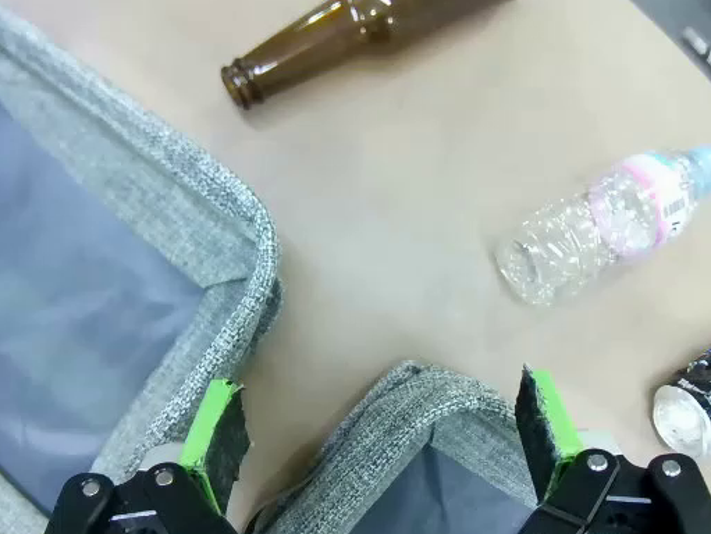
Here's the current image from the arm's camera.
* **the surface at column 251, row 399 to the surface at column 231, row 162 dist:** 0.126 m
* **distance from camera to the surface at column 491, row 431:** 0.245 m
* **nearer item, the surface at column 188, row 508 vs the surface at column 231, row 162:** the surface at column 188, row 508
* **sensor-to-surface at column 31, row 317 distance:** 0.233 m
* **the surface at column 477, row 431 depth value:** 0.246 m
* **the surface at column 477, row 431 to the surface at column 188, row 508 straight line:** 0.193 m
